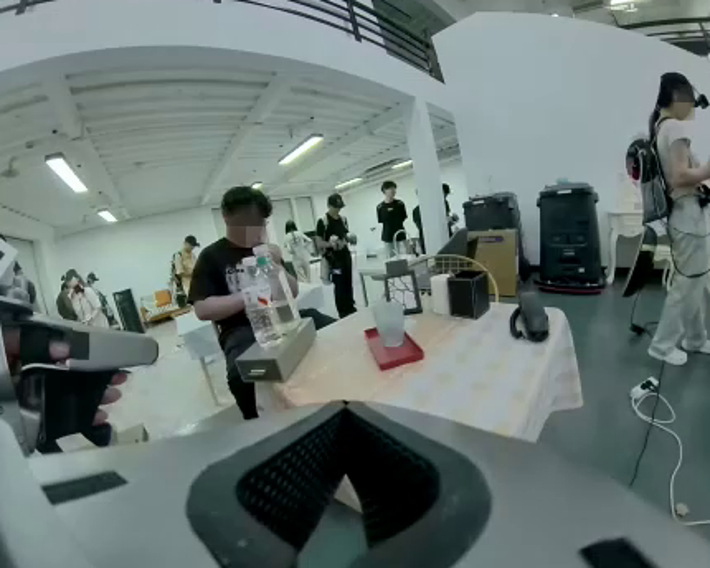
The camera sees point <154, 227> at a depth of 4.16 m.
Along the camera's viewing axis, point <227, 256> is 1.01 m out.
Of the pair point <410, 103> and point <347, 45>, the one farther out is point <410, 103>.
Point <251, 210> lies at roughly 1.00 m from the camera.
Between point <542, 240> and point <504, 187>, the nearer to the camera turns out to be point <542, 240>.
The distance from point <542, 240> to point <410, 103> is 2.11 m.
